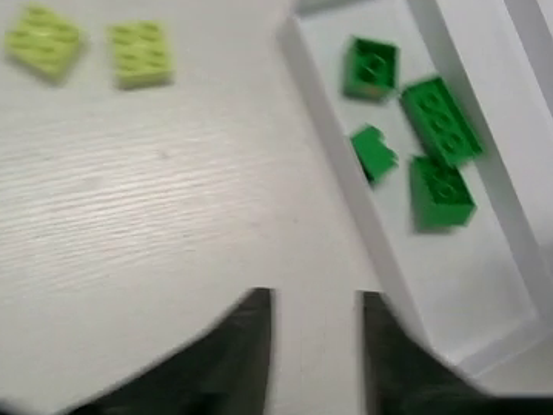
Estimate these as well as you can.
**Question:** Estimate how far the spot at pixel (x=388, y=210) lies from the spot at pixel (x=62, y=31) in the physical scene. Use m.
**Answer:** 0.225 metres.

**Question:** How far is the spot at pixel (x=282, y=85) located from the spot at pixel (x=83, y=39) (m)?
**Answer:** 0.123 metres.

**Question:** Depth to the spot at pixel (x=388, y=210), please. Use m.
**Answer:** 0.403 metres.

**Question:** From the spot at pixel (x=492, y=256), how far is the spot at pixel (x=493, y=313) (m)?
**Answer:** 0.040 metres.

